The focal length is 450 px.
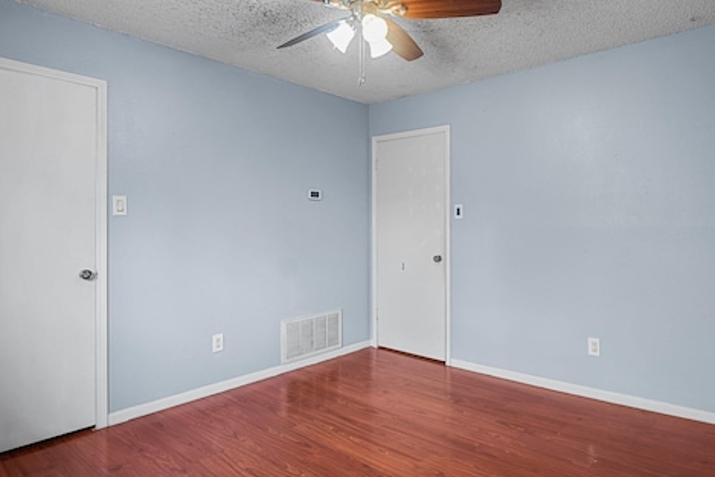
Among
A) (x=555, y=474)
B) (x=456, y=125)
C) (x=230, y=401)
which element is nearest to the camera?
(x=555, y=474)

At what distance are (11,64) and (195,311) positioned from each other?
5.89 feet

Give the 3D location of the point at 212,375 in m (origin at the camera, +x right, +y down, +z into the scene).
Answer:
(-1.07, 1.03, 3.44)

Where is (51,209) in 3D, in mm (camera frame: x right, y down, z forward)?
(-1745, -165, 2725)

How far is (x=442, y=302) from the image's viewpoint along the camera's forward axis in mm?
3993

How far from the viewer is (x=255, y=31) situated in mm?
2929

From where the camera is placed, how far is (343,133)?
4.40 m

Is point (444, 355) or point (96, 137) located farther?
point (444, 355)

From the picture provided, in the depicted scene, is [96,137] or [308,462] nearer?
[308,462]

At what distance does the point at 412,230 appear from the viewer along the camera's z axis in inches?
167

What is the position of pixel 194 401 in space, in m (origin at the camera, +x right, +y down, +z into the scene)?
(-1.16, 1.17, 3.30)

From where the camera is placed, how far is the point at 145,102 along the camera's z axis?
311 centimetres

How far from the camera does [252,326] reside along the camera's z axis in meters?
3.67

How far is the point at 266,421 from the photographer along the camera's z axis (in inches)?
115

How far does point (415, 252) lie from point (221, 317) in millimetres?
1810

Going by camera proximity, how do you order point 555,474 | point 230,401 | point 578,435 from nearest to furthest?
point 555,474, point 578,435, point 230,401

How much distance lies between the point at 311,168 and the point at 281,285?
3.60ft

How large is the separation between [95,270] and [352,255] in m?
2.24

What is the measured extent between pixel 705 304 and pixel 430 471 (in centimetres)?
200

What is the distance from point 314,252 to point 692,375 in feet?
9.90

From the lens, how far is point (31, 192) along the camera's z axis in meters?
2.66

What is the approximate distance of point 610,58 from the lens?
3010 mm

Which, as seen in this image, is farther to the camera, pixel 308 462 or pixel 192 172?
pixel 192 172
